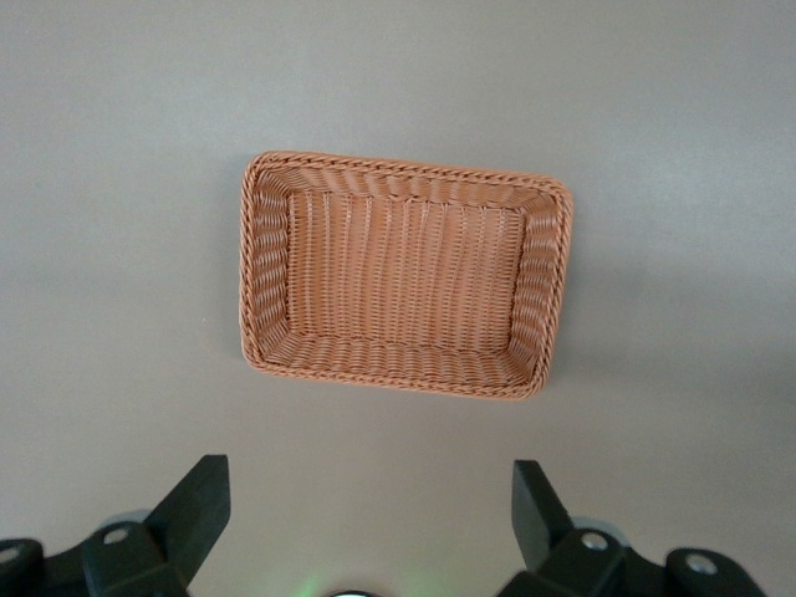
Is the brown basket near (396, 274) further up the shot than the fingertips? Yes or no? yes
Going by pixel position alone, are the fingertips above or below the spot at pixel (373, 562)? above
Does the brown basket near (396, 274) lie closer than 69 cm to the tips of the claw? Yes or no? yes
